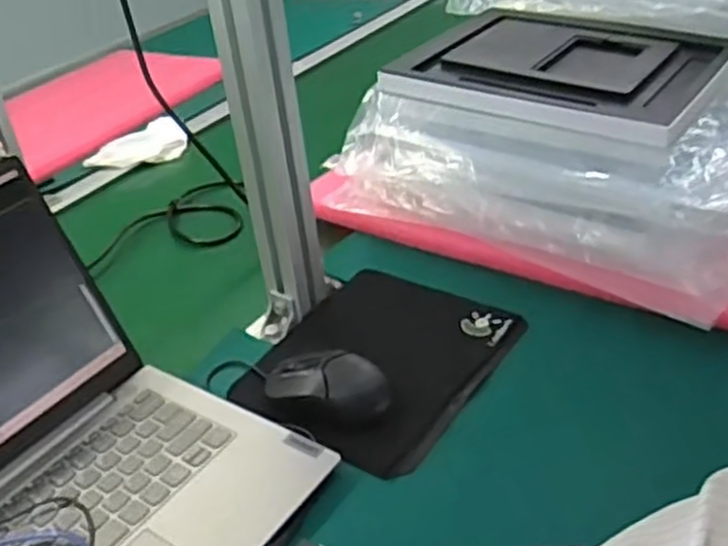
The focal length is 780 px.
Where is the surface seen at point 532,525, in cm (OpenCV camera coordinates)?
(11.4, 17.0, 52.8)

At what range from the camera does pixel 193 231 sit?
93.5 cm

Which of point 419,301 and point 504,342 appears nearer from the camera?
point 504,342

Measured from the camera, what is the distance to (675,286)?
0.655 metres

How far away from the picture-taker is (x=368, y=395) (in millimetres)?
616

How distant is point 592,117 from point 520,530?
39.3 cm

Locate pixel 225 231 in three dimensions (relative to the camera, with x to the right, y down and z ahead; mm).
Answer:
(-167, -50, 928)

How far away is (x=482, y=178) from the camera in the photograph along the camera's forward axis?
74.5cm

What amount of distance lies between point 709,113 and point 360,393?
43.0 cm

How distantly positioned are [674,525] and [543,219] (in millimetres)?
440

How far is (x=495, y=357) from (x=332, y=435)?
0.159 m

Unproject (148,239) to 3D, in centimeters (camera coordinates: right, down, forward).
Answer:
(-25.8, -4.0, 92.3)

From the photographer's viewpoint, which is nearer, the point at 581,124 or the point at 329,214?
the point at 581,124

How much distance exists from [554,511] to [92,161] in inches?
32.63

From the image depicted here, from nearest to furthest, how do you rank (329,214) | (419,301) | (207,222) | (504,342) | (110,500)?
(110,500)
(504,342)
(419,301)
(329,214)
(207,222)

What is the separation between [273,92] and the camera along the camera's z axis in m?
0.609

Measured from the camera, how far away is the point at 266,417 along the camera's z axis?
0.610 metres

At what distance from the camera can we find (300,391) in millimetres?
625

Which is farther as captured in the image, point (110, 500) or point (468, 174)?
point (468, 174)

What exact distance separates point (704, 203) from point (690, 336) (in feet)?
0.376

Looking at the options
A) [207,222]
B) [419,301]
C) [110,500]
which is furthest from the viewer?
[207,222]

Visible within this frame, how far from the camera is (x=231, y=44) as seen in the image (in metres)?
0.583

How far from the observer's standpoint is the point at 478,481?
560mm
